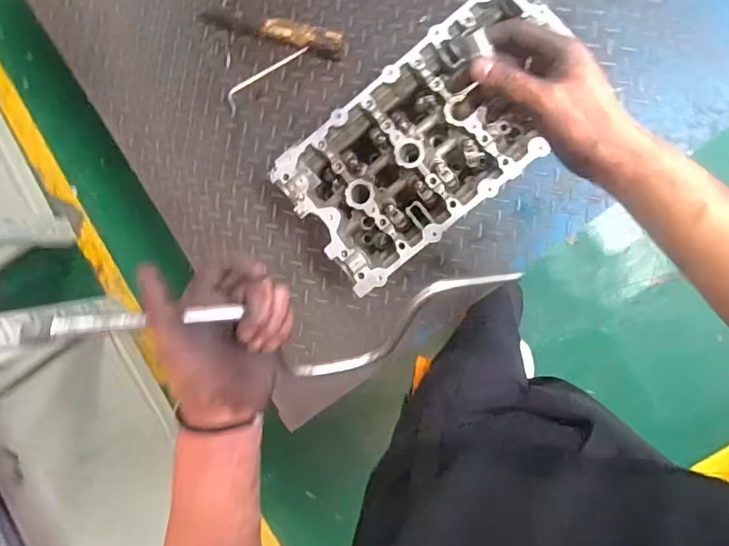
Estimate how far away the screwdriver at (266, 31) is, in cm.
85.6
